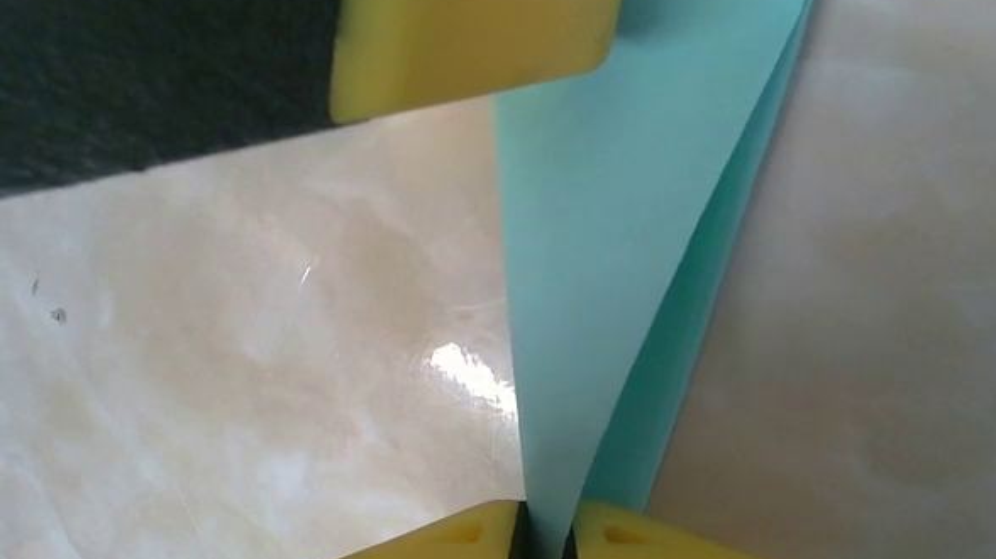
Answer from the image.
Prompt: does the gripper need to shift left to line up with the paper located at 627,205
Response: Nope

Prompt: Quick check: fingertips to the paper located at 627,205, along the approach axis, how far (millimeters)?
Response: About 13mm

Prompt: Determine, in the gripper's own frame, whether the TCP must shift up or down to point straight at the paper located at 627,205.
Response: Up

